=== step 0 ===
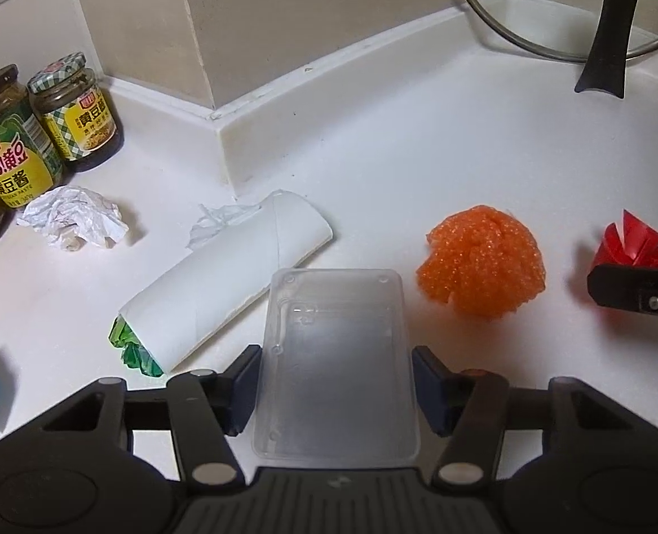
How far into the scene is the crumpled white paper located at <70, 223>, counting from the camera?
24.0 cm.
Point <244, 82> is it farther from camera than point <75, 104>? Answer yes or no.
No.
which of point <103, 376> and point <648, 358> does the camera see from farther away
Point <103, 376>.
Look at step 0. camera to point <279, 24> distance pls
24.3 cm.
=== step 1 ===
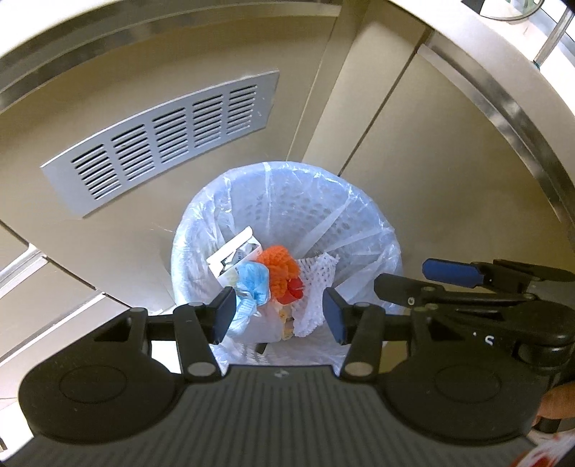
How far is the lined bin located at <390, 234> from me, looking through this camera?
29.2 cm.
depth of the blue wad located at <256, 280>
31.1 cm.
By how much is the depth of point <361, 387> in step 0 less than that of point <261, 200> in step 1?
18.8 cm.
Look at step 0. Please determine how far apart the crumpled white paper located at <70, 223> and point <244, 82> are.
14.8 cm.
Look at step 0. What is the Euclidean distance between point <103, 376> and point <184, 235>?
10.5 cm.
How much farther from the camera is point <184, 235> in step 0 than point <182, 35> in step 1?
12.2 cm.
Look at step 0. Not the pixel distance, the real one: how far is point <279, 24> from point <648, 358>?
29.3 cm.
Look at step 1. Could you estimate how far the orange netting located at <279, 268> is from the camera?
33.0 cm.
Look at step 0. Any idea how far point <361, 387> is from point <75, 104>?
33.2 cm.
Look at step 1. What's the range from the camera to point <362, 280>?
30.8 cm.
